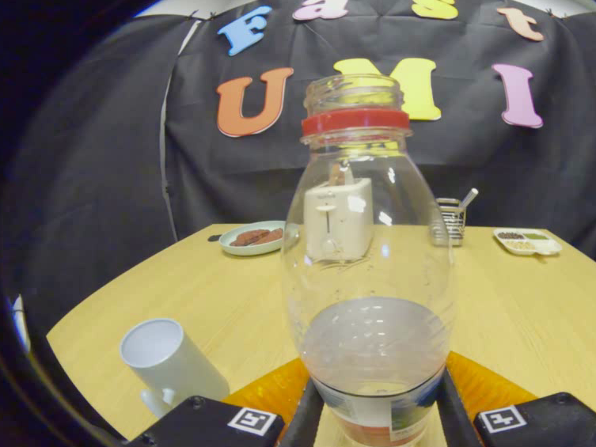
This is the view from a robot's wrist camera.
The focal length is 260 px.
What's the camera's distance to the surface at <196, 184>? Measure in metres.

1.024

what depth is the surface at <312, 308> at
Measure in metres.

0.078

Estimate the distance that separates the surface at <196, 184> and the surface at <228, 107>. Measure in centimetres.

37.1

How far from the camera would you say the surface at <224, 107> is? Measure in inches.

36.0

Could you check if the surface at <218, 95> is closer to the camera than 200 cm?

Yes.

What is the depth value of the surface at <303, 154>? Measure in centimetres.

81.9

